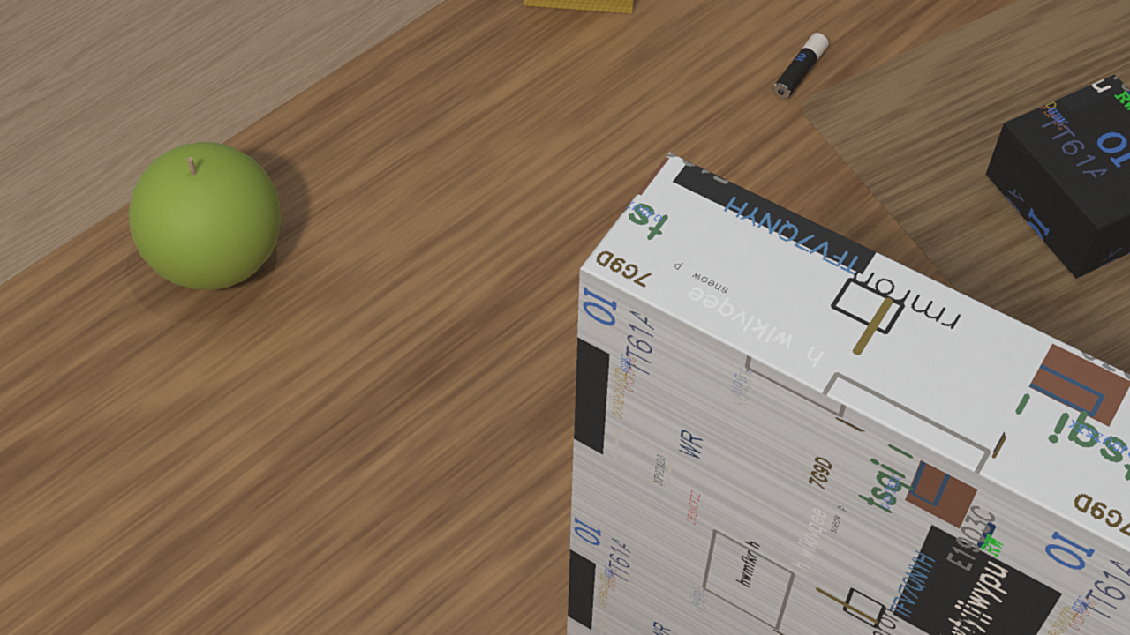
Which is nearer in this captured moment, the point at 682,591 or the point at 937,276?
the point at 682,591

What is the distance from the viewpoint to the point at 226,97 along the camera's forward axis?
5.695 ft

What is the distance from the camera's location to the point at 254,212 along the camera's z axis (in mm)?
773

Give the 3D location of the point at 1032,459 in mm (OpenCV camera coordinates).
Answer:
(125, 38, 443)

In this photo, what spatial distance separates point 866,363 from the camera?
1.508 feet

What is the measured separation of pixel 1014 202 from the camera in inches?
33.16

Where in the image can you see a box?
(1072, 174)

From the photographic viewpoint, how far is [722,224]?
1.594 feet

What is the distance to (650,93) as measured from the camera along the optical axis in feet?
2.906

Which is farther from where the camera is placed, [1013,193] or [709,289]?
[1013,193]

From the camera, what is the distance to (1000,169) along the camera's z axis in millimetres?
842

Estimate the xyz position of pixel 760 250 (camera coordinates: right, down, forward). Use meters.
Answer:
(0.057, -0.020, 0.481)

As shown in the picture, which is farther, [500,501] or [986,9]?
[986,9]

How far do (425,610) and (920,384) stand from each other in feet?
1.067

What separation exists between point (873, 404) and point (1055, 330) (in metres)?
0.384

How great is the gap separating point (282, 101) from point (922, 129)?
99.4 cm

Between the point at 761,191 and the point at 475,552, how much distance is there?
248mm

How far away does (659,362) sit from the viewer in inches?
19.34
